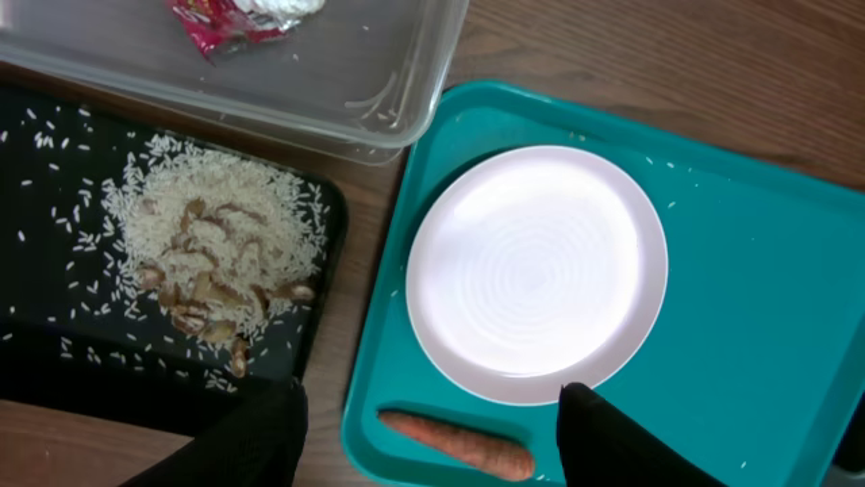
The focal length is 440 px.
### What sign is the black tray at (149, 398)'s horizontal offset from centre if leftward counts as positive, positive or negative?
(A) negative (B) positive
B

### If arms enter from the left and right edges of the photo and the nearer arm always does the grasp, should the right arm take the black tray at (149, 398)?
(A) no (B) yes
A

